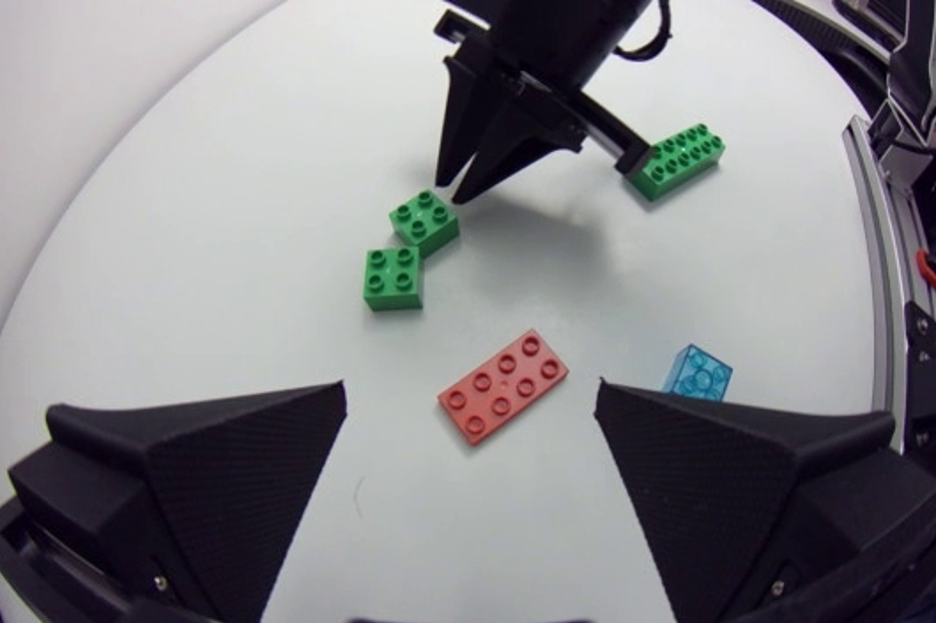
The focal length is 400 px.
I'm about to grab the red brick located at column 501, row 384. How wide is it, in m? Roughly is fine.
0.03 m
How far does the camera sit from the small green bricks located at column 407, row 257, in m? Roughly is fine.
0.22 m
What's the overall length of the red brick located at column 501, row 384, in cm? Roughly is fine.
6 cm
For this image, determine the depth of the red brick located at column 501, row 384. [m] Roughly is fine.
0.20 m
